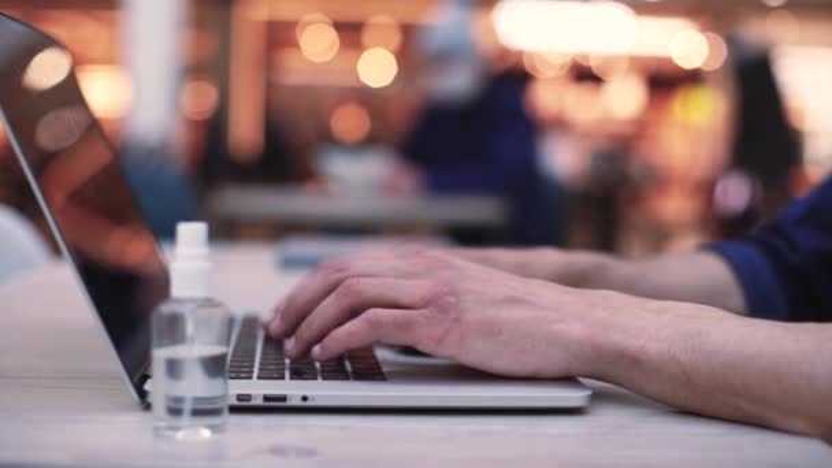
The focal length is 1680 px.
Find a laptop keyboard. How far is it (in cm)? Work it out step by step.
Pixel: (294, 367)
Edges: (231, 352), (383, 372)
Span in the image = sqrt((383 - 231)^2 + (372 - 352)^2) = 153 px
True span ≈ 8.8 cm
Depth = focal length * true span / span in the image = 1680 * 8.8 / 153 = 96.6 cm
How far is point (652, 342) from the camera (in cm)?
91.9
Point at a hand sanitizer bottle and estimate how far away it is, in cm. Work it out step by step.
Pixel: (189, 345)
Edges: (189, 438), (192, 222)
Span in the image = sqrt((192 - 189)^2 + (438 - 222)^2) = 216 px
True span ≈ 10.7 cm
Depth = focal length * true span / span in the image = 1680 * 10.7 / 216 = 83.2 cm
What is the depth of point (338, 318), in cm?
95.1
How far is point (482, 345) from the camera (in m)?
0.93
